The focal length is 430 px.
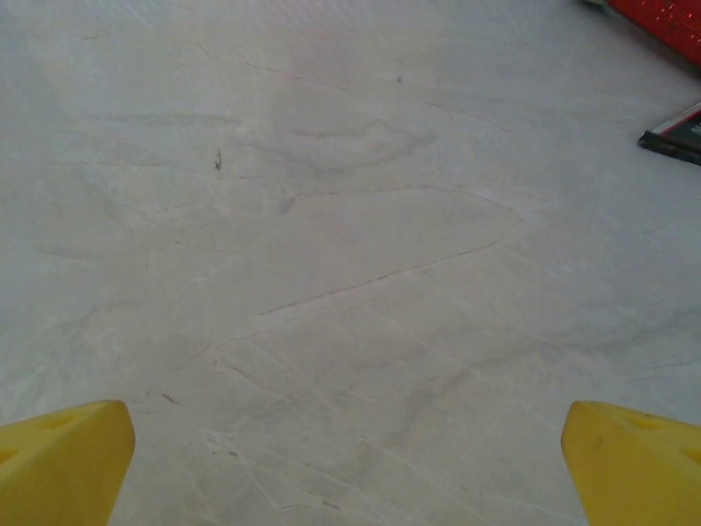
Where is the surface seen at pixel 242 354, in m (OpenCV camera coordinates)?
(-0.035, 0.031, 0.146)

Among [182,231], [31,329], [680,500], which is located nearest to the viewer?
[680,500]

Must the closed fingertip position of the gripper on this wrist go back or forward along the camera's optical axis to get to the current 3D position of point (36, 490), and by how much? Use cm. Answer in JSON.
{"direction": "back", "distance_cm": 2.7}

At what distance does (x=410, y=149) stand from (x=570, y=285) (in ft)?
0.311

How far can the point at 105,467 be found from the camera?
84mm

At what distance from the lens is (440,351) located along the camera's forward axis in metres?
0.150

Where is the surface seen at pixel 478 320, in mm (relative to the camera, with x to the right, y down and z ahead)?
(49, 21, 158)

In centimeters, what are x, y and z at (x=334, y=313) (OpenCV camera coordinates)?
(-0.3, 1.8, 15.7)

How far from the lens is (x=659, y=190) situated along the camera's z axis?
0.663ft

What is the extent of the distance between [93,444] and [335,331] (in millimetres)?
85

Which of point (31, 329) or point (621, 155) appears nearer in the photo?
point (31, 329)

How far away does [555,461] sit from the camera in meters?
0.135

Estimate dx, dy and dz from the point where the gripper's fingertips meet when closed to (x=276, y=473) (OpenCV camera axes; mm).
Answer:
(-21, 27, 33)

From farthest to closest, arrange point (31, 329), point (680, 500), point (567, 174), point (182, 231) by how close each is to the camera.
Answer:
point (567, 174)
point (182, 231)
point (31, 329)
point (680, 500)

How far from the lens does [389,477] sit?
12.7 cm

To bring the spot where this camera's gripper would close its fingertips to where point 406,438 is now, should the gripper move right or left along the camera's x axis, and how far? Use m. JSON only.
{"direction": "right", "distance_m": 0.019}

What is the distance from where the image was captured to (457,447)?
0.132 m

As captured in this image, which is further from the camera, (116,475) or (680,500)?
(116,475)

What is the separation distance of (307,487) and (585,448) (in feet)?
0.249

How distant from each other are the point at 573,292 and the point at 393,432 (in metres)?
0.091

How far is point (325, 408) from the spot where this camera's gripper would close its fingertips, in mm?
47

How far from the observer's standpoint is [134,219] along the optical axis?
17.7cm

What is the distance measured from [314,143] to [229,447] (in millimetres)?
141

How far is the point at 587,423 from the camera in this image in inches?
3.35

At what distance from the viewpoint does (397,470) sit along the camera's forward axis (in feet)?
0.420

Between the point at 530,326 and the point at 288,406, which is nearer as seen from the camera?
the point at 288,406
